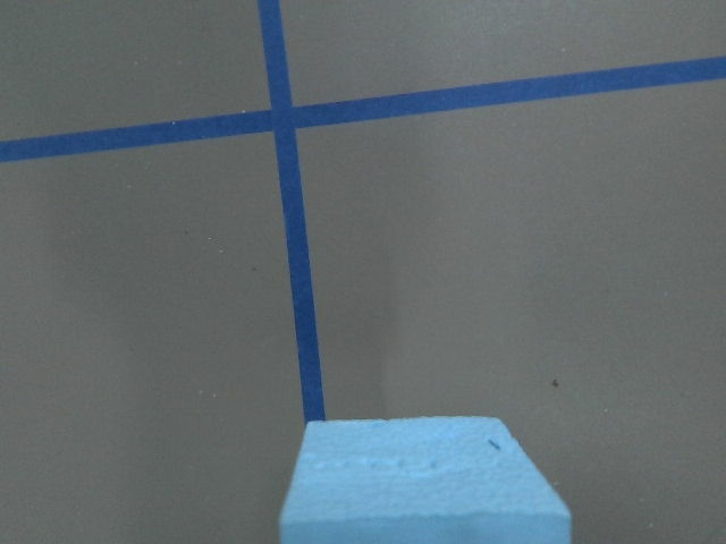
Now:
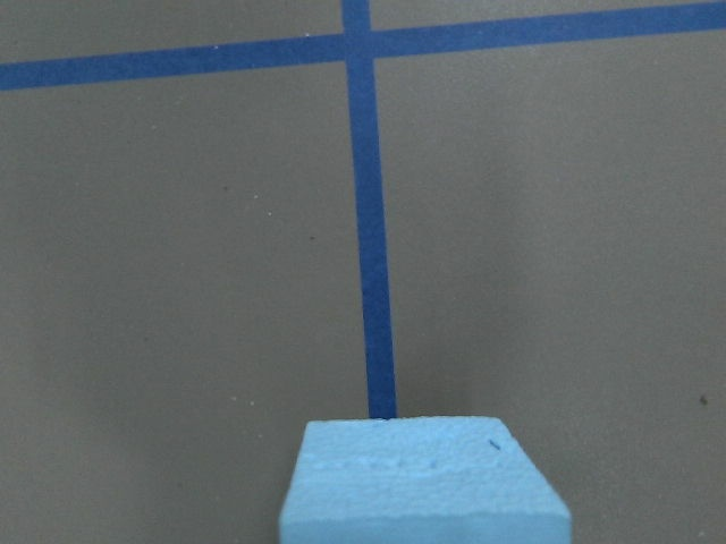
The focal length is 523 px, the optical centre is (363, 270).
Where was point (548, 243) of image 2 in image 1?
[434, 267]
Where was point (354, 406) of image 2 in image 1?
[291, 395]
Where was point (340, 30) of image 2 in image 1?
[269, 107]
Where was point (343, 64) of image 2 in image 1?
[271, 133]
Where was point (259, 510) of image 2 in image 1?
[223, 475]
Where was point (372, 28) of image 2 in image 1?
[293, 105]
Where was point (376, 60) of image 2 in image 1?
[297, 130]
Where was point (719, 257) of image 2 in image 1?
[565, 275]
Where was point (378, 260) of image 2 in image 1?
[305, 284]
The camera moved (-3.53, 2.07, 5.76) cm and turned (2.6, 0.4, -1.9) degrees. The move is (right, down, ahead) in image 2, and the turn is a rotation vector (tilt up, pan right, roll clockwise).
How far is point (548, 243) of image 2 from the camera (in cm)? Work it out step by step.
In image 1: (434, 267)
Lens distortion: small
Corrected for the turn = (434, 267) rotated by (-2.6, -0.4, 1.9) degrees = (430, 293)
Shift in x = 430 − 548 = -118 px
Pixels from centre = 430 − 363 = 67 px
Depth = (focal length × move right − pixels from centre × move ahead) ÷ shift = (523 × (-3.53) − 67 × 5.76) ÷ (-118) = (-1846.19 − 385.92) ÷ (-118) = -2232.11 ÷ (-118) = 18.9 cm
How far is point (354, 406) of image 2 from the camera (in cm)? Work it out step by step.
In image 1: (291, 395)
Lens distortion: small
Corrected for the turn = (291, 395) rotated by (-2.6, -0.4, 1.9) degrees = (282, 418)
Shift in x = 282 − 354 = -72 px
Pixels from centre = 282 − 363 = -81 px
Depth = (focal length × move right − pixels from centre × move ahead) ÷ shift = (523 × (-3.53) − (-81) × 5.76) ÷ (-72) = (-1846.19 − (-466.56)) ÷ (-72) = -1379.63 ÷ (-72) = 19.2 cm
